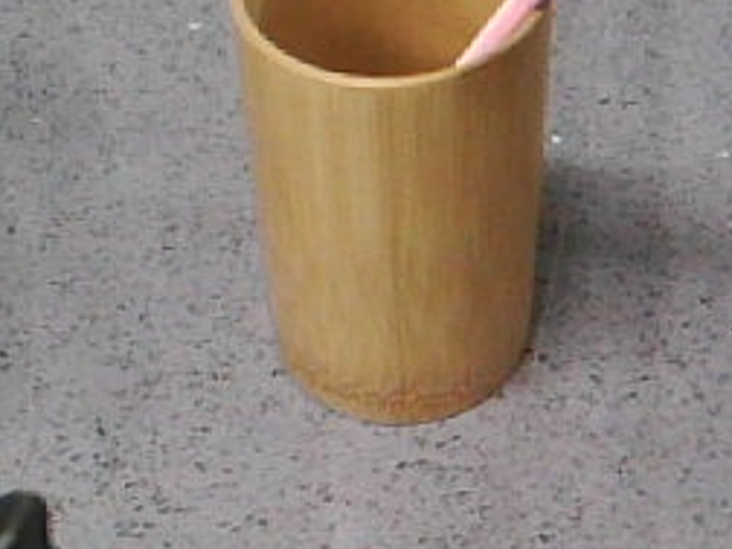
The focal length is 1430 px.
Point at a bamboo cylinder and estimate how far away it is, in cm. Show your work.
Location: (396, 161)
Edge pixels: (254, 175), (542, 137)
Span in pixels = √((542 − 254)² + (175 − 137)²) = 290 px
Actual span ≈ 7.4 cm
Distance = focal length × actual span / span in pixels = 1430 × 7.4 / 290 = 36.5 cm
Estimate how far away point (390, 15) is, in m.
0.40
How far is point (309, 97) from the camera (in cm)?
32.8
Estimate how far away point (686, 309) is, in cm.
44.6
